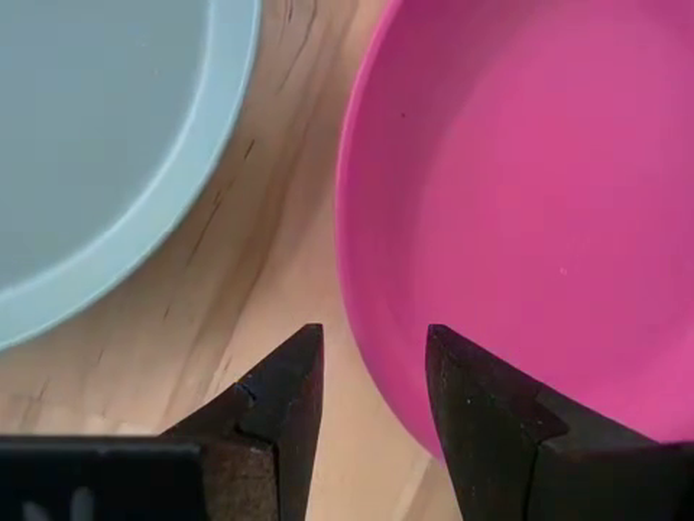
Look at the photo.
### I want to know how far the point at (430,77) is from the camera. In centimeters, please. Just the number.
13.6

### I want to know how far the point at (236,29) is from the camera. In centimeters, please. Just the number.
11.7

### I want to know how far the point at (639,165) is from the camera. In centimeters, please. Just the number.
17.0

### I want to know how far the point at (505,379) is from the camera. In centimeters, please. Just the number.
7.7

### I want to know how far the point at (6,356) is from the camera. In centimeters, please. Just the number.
12.4

